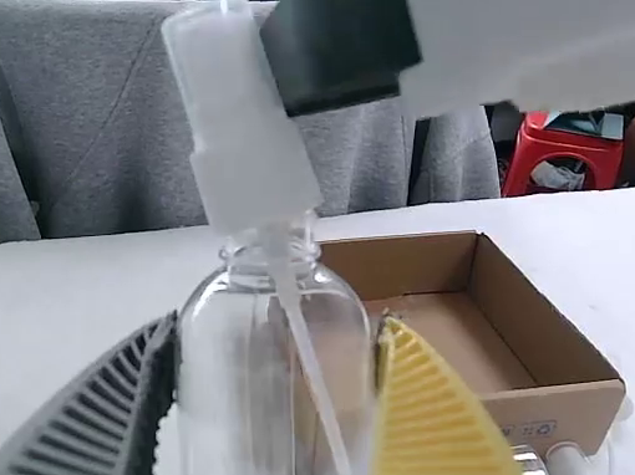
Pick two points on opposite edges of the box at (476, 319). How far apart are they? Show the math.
Physical size ≈ 17.6 cm
Opposite edges: (386, 238), (604, 434)
Apparent size = √((604 - 386)² + (434 - 238)²) = 293 px
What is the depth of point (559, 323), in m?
0.335
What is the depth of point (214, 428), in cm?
11.1
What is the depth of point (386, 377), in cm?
10.8
